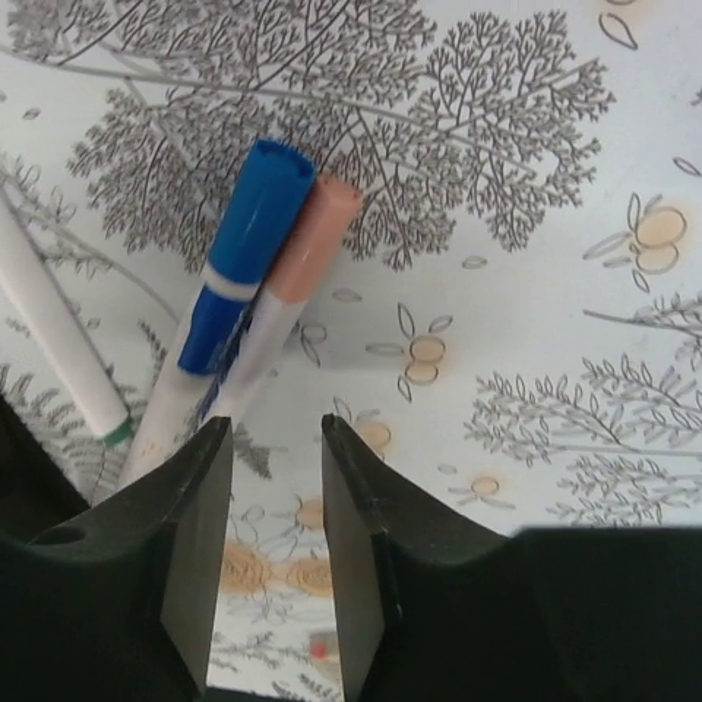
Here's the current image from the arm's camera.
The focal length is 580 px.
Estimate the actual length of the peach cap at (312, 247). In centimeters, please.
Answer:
3.2
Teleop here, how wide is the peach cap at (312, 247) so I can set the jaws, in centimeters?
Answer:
1.1
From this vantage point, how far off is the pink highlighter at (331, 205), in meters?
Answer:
0.127
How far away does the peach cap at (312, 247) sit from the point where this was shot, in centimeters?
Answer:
13.4
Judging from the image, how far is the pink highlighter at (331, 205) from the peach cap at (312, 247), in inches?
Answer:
0.4
